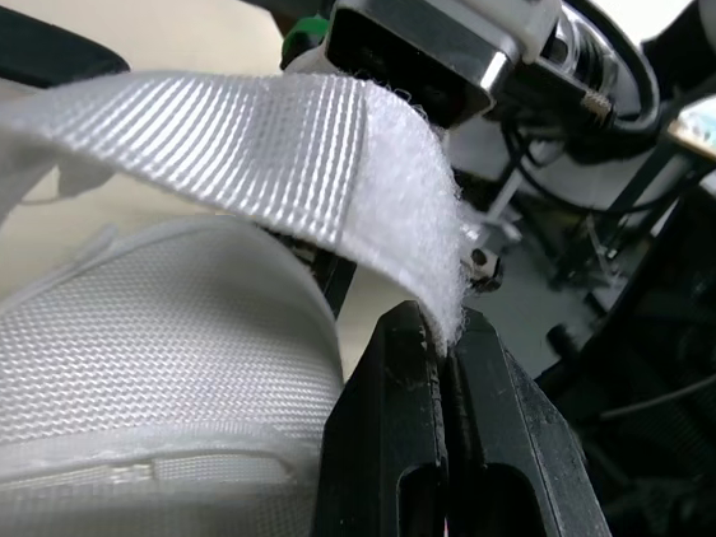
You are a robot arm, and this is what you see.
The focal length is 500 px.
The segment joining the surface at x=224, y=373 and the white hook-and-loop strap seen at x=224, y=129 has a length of 4.4 centimeters.
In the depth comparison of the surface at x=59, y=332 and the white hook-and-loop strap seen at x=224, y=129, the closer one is the white hook-and-loop strap seen at x=224, y=129.
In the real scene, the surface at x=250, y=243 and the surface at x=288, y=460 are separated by 4.9 centimeters, point to point.
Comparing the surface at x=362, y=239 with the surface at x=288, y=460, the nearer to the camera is the surface at x=362, y=239.
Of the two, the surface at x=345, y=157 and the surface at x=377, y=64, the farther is the surface at x=377, y=64.
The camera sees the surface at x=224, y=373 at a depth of 9.0 centimeters.
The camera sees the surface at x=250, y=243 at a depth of 11.3 centimeters.
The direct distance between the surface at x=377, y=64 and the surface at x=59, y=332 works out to 8.0 centimeters.
